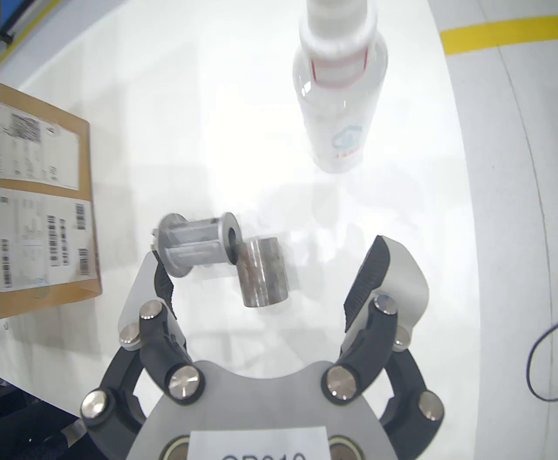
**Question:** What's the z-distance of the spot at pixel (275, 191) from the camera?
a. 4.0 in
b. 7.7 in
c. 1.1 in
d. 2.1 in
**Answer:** b

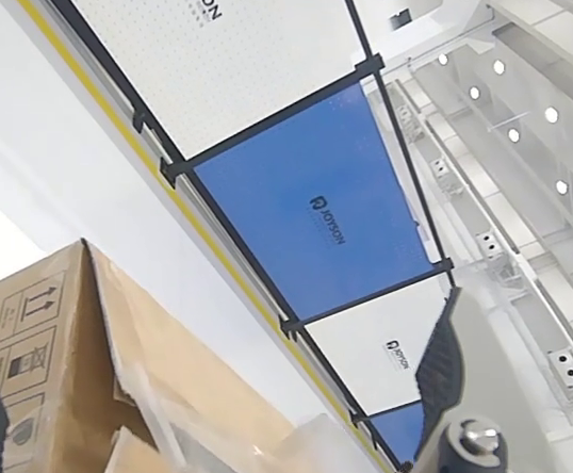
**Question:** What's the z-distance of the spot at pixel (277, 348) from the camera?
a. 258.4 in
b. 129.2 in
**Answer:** b

